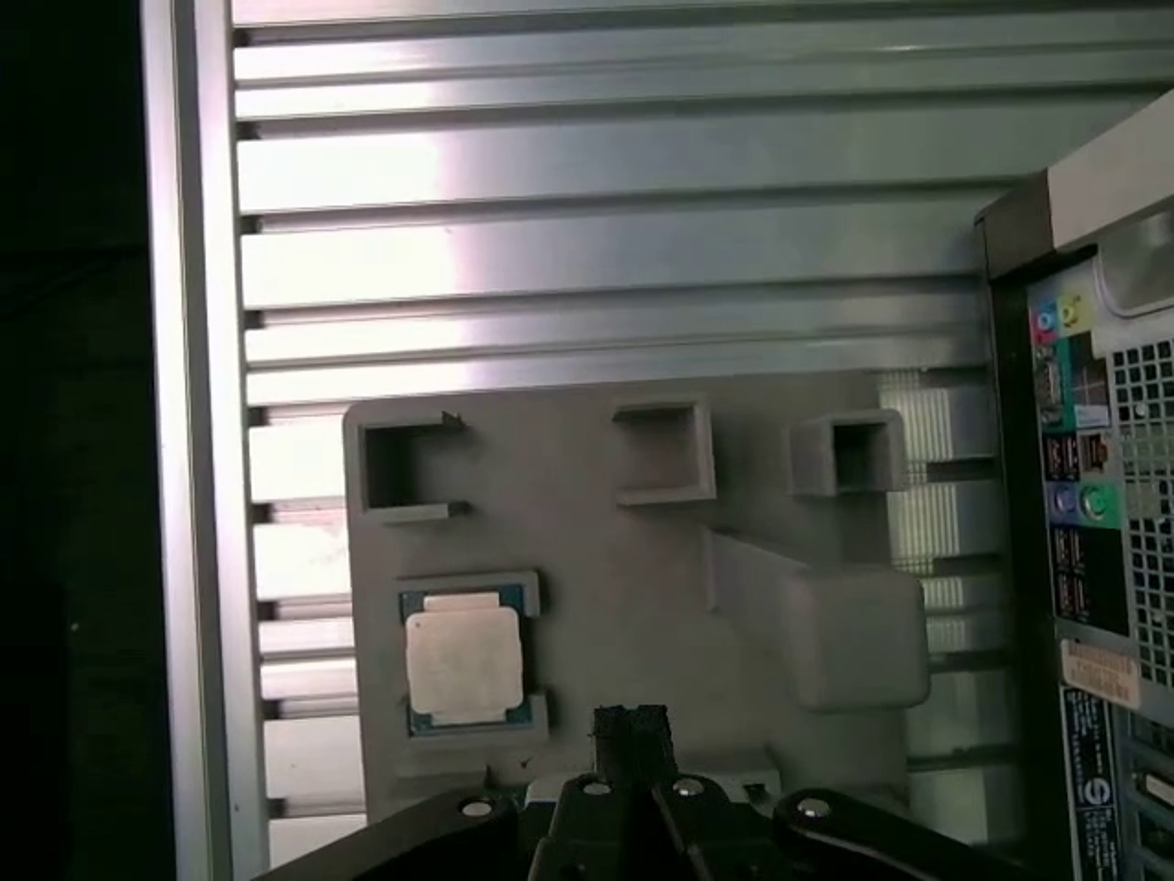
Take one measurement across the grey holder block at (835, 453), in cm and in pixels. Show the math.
Actual span ~ 4.7 cm
Edge pixels: (785, 458), (905, 448)
Apparent span = sqrt((905 - 785)**2 + (458 - 448)**2) = 120 px
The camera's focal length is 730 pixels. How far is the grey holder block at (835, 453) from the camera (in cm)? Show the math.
Depth = focal length * actual span / apparent span = 730 * 4.7 / 120 = 28.6 cm
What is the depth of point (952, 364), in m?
0.304
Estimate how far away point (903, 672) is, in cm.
15.3
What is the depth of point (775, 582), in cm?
17.8
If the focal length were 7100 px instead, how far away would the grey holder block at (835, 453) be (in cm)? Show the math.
Depth = focal length * actual span / apparent span = 7100 * 4.7 / 120 = 278.1 cm
